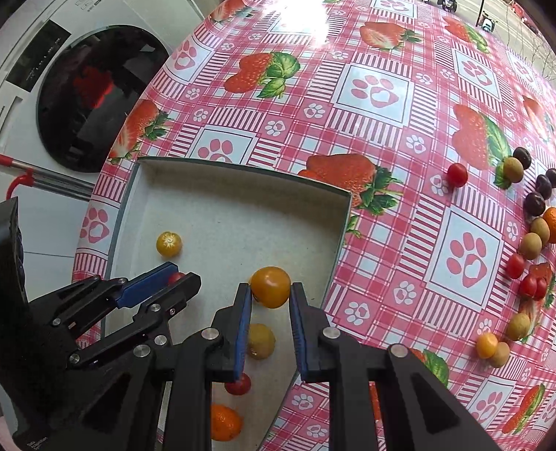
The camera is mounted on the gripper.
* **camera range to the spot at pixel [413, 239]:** 0.155 m.
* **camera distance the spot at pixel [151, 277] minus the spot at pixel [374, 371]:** 0.086 m.
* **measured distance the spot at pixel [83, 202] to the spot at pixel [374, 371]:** 0.806 m.
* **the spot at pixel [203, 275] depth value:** 0.190 m.
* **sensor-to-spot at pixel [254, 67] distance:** 0.224 m.
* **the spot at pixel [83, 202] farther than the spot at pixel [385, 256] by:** 0.363 m.
